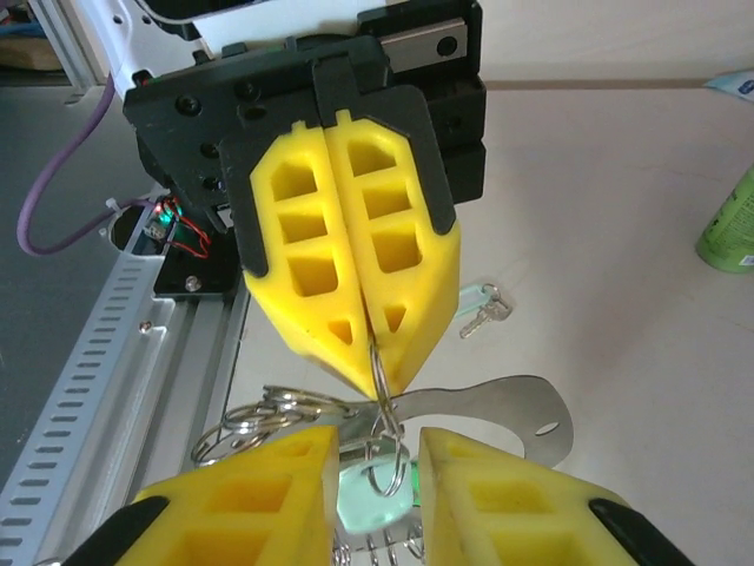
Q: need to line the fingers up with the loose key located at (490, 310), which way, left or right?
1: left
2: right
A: 2: right
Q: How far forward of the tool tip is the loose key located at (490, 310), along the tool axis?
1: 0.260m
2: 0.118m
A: 1: 0.260m
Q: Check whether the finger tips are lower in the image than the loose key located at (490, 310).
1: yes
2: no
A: 1: yes
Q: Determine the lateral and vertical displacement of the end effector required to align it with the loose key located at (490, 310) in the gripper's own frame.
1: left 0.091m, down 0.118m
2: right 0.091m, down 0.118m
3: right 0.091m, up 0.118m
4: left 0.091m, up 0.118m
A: 2: right 0.091m, down 0.118m
